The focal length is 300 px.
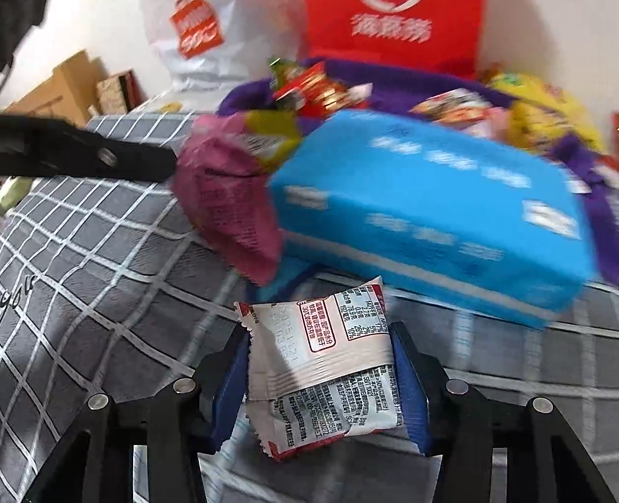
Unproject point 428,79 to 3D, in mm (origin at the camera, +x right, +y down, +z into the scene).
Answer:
(142, -209, 305)

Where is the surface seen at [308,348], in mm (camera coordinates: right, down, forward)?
(-1, 35, 105)

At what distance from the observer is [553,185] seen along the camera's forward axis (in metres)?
0.115

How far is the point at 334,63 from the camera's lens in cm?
34.7

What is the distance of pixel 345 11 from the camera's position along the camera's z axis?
0.292 meters

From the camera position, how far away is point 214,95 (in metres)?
0.382

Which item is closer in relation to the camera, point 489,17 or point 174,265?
point 174,265

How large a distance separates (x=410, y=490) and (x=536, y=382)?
82mm

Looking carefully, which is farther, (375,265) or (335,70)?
(335,70)

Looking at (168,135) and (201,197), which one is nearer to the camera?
(201,197)

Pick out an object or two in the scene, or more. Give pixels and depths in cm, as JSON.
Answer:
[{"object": "small white snack packet", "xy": [320, 374], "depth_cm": 9.9}]

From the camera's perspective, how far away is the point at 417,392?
0.249 feet

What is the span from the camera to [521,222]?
0.103m

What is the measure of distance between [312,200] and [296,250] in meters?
0.044

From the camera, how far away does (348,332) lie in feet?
0.345

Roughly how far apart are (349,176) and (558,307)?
11.7 cm

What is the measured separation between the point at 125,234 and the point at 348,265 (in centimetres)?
16.8

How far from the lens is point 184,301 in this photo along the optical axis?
15.9 centimetres
